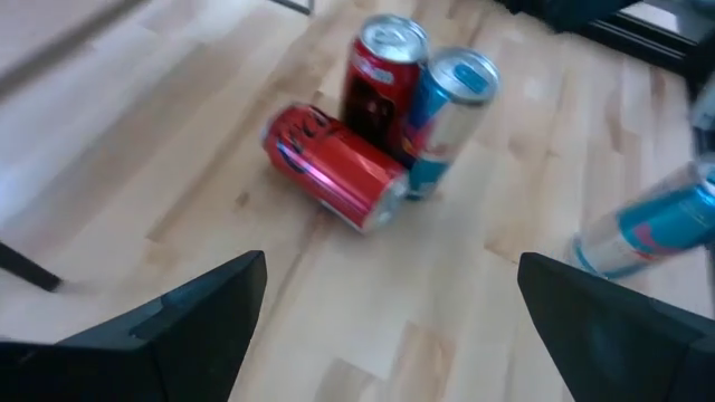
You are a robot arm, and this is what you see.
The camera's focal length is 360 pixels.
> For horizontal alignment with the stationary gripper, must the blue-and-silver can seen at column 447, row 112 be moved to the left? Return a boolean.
True
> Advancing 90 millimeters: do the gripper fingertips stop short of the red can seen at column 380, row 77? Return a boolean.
True
